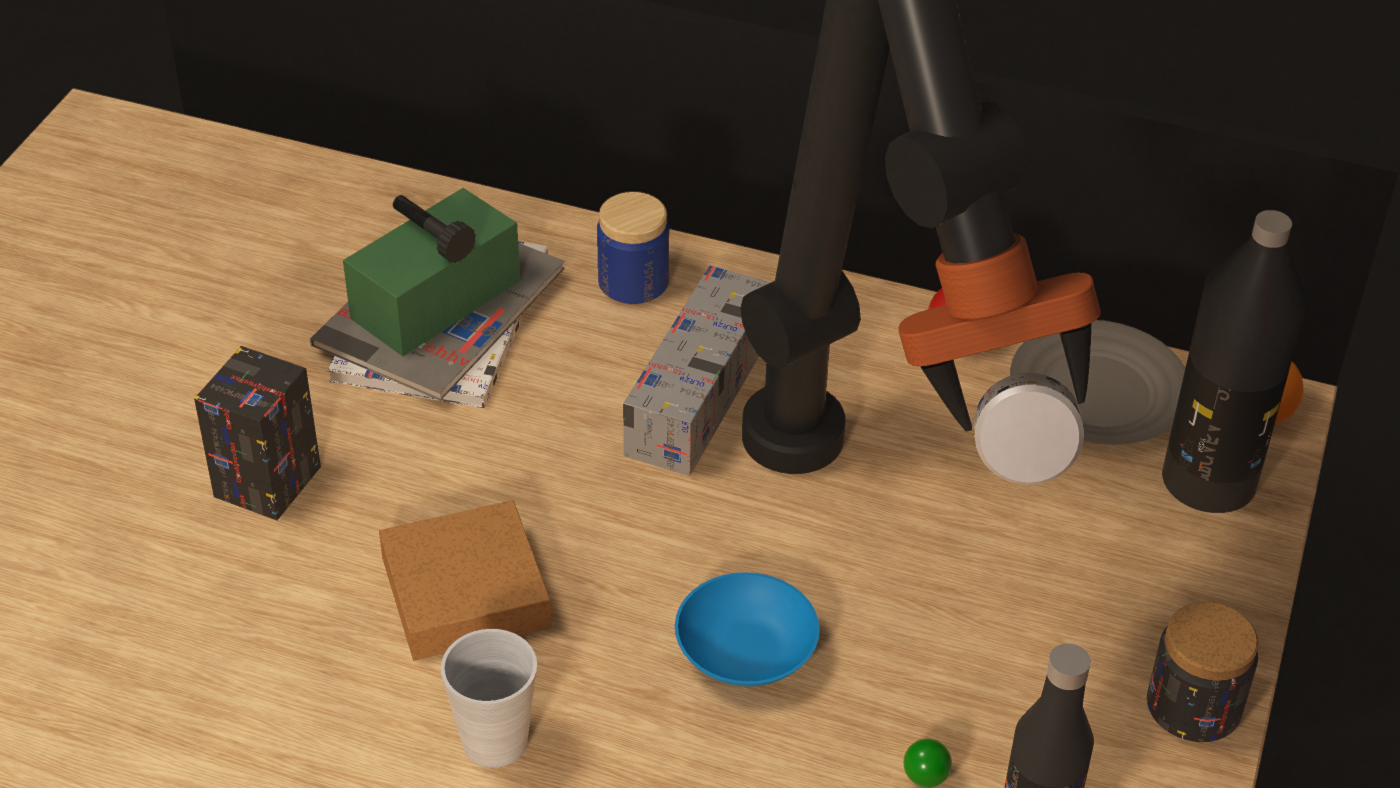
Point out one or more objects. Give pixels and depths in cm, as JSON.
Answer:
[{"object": "bottle", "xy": [1236, 371], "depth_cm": 193.6}, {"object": "box", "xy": [258, 432], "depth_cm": 195.6}]

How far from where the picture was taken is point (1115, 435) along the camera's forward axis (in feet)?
6.923

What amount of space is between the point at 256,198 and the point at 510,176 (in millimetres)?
394

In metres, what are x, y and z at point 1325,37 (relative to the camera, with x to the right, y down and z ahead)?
(1.128, -0.643, 4.036)

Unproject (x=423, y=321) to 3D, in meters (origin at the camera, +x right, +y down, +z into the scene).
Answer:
(-0.266, -0.070, 2.150)

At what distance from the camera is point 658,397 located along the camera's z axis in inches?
80.93

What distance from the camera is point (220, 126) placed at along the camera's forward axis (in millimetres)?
2453

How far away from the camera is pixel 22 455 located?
2.089 metres

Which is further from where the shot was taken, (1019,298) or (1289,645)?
(1289,645)

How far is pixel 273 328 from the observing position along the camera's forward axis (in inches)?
87.38

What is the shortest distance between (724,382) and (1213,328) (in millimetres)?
458

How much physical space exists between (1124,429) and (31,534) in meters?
1.015

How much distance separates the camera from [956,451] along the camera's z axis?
2.110m

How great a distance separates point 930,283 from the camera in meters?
2.561

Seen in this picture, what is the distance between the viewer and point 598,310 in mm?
2246

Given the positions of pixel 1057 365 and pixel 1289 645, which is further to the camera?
pixel 1289 645

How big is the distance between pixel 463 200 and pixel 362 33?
0.480m
